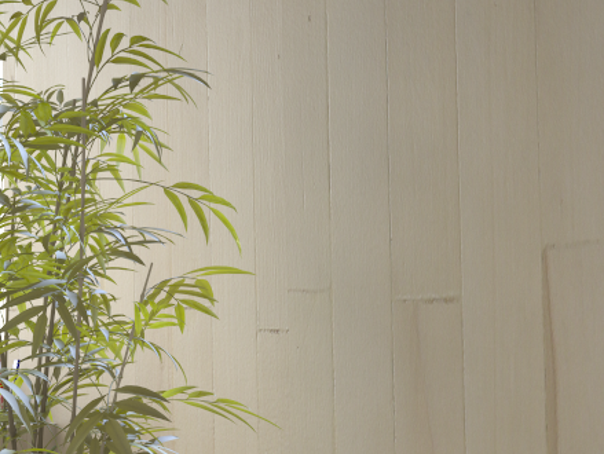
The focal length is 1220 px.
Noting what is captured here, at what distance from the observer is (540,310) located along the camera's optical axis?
188cm

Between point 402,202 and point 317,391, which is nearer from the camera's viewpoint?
point 402,202

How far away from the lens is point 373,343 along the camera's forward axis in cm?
221

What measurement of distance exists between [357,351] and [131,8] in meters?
1.20

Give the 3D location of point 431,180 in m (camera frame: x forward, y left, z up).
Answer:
(2.10, -0.22, 0.08)

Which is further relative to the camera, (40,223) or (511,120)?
(40,223)

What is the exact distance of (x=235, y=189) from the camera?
261 cm

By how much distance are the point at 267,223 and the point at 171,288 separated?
263 mm

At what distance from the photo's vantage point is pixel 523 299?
1.91 meters

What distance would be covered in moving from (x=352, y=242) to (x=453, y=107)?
0.36 metres

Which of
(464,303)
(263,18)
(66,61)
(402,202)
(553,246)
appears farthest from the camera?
(66,61)

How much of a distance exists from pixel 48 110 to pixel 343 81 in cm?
64

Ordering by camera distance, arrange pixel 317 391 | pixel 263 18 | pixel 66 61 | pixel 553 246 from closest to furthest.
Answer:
pixel 553 246 < pixel 317 391 < pixel 263 18 < pixel 66 61

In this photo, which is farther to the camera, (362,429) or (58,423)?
(58,423)

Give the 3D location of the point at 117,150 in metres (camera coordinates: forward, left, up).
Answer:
(2.40, 0.36, 0.15)

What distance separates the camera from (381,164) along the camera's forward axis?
7.24 ft

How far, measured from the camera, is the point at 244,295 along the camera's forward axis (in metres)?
2.58

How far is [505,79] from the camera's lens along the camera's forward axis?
6.41 feet

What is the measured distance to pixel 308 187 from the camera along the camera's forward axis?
2.39 m

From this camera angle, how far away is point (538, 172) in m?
1.89

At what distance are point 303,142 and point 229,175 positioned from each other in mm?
282

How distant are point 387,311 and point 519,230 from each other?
14.1 inches

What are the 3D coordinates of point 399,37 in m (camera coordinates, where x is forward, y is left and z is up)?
(2.17, -0.17, 0.34)
